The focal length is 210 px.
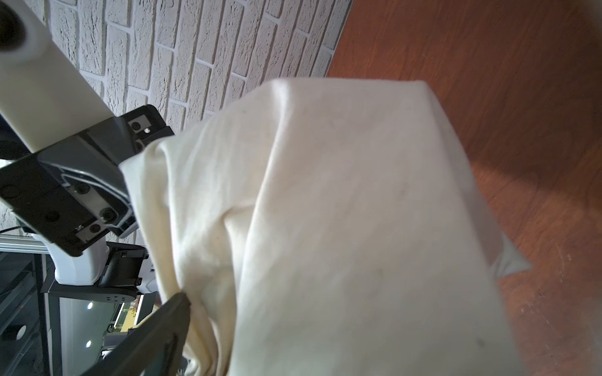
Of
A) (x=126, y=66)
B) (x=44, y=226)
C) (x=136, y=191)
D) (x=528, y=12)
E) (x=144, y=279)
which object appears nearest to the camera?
(x=136, y=191)

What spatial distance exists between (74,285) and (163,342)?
44.5 centimetres

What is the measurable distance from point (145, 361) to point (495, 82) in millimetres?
351

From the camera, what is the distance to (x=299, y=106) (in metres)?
0.061

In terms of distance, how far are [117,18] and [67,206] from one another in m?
0.545

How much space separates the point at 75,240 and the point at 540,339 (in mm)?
361

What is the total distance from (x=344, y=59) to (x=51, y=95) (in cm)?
53.6

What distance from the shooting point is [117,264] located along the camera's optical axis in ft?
1.303

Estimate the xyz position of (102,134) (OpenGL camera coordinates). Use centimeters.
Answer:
(-10.9, 2.7, -12.2)

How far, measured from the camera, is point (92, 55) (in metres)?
0.482

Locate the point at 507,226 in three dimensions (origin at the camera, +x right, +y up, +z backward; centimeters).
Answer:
(20.9, -3.8, -20.2)

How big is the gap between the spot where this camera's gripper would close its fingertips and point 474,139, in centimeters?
27.2

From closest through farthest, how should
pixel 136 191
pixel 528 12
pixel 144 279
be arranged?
pixel 136 191 < pixel 528 12 < pixel 144 279

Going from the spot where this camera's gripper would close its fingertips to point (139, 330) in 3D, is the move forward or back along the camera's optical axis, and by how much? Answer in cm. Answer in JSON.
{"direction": "back", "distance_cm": 3.1}

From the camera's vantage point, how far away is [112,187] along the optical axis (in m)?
0.102

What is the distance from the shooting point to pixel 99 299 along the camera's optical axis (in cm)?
37.4

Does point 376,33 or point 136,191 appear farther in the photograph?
point 376,33

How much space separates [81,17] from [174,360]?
2.238 ft

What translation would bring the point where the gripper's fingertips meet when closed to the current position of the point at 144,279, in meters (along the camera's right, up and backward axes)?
(-0.281, -0.120, -0.310)

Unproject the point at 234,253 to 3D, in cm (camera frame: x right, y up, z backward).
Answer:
(-2.0, -2.3, -7.5)

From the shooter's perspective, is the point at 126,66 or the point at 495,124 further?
the point at 126,66

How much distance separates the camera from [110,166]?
0.350 feet

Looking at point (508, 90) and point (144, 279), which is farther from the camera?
point (144, 279)

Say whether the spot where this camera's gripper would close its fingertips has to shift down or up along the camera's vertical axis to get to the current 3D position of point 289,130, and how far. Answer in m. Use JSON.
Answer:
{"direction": "up", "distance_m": 0.065}

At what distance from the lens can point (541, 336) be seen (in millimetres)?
173

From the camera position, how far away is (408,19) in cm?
35.8

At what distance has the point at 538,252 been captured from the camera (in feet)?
0.597
